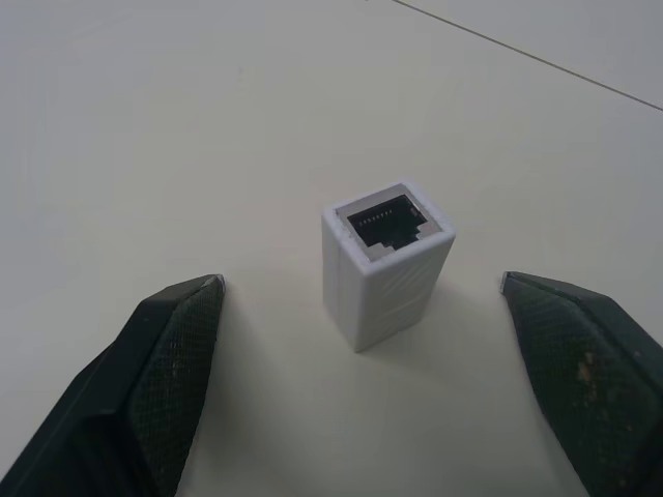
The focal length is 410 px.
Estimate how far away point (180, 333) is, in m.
0.072
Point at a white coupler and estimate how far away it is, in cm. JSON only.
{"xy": [385, 261], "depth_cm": 7.2}
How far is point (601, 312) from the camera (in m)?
0.068
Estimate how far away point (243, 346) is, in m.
0.094
